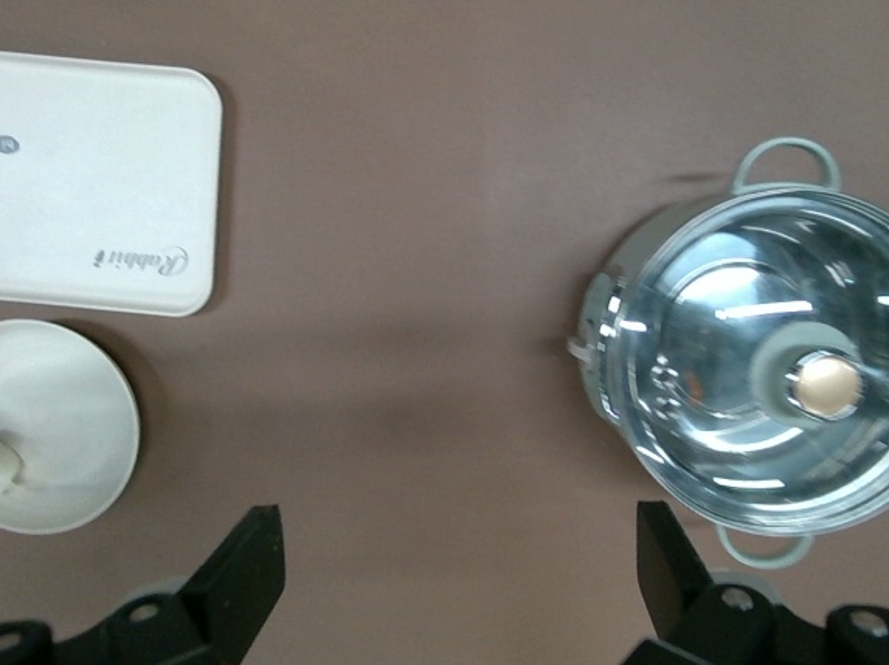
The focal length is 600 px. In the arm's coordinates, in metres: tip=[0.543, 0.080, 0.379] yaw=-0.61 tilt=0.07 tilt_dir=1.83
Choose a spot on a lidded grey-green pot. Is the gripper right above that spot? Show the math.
Lidded grey-green pot: pixel (774, 372)
Where the gripper would land: (505, 330)
Offset right in the picture ≈ 0.171 m
Offset up in the picture ≈ -0.006 m
Picture right, in the arm's axes = (cos(yaw), sin(yaw)) = (cos(-0.61), sin(-0.61)) = (0.820, -0.573)
Picture up, in the arm's axes = (-sin(yaw), cos(yaw)) = (0.573, 0.820)
Move = offset right × picture right + offset up × picture up = 0.171 × (0.820, -0.573) + (-0.006) × (0.573, 0.820) = (0.137, -0.103) m
Target = tip + move = (0.543, 0.080) + (0.137, -0.103) = (0.680, -0.023) m
Length of the move = √(0.137² + (-0.103)²) = 0.171 m
Lined up (within 0.02 m)? 0.171 ≥ 0.02, so no
